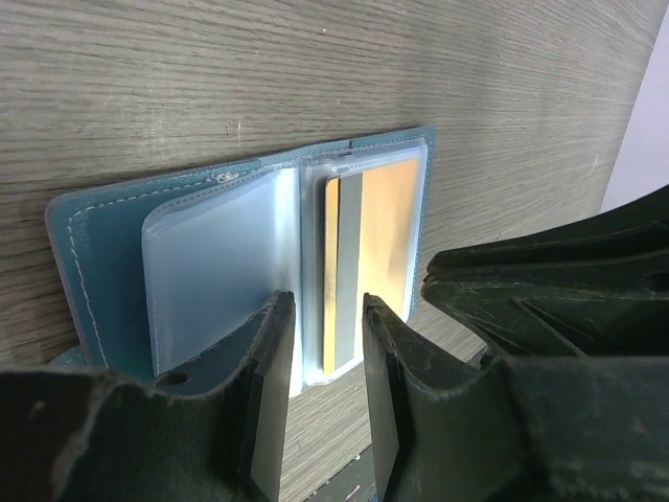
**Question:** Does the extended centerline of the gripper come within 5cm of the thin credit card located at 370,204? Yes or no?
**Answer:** yes

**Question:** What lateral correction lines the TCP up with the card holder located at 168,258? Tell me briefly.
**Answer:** Roughly 4.1cm left for the card holder located at 168,258.

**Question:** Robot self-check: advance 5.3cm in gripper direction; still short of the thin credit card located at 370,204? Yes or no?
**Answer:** no

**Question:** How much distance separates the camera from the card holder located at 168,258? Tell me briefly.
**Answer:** Close to 10.9cm.

